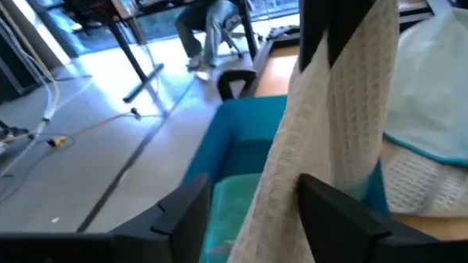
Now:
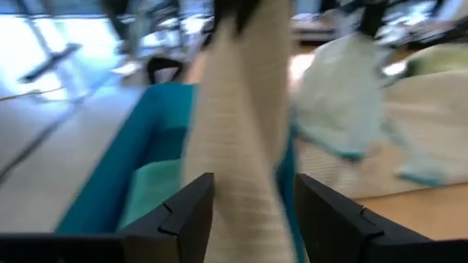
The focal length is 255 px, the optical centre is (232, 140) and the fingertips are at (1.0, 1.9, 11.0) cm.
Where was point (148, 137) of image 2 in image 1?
[225, 149]
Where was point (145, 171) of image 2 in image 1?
[224, 185]
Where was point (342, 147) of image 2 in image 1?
[442, 153]
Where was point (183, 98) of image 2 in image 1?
[255, 111]
